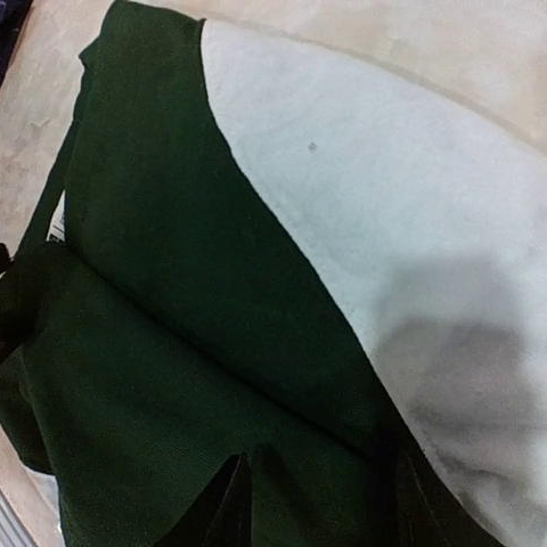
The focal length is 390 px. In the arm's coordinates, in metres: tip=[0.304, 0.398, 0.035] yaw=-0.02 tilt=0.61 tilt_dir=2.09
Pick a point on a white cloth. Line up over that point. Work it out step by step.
White cloth: pixel (511, 304)
Where the gripper would land: (333, 460)
Error right in the image: about 0.046 m
Error up in the image: about 0.043 m
Image right, in the arm's axes = (cos(yaw), sin(yaw)) = (cos(-0.02), sin(-0.02)) = (1.000, -0.020)
Image up, in the arm's axes = (-sin(yaw), cos(yaw)) = (0.020, 1.000)
Move = error right * image right + error up * image up = 0.046 * (1.000, -0.020) + 0.043 * (0.020, 1.000) = (0.047, 0.042) m
New position = tip + move = (0.304, 0.398) + (0.047, 0.042) = (0.351, 0.440) m
Length of the move = sqrt(0.047^2 + 0.042^2) = 0.063 m
Lined up before moving (within 0.02 m)? 0.063 >= 0.02, so no
